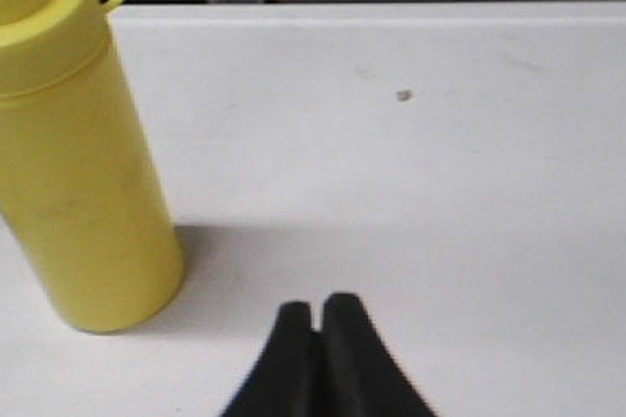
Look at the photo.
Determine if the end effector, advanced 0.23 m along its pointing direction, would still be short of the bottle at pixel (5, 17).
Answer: no
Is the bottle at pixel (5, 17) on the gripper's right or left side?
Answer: left
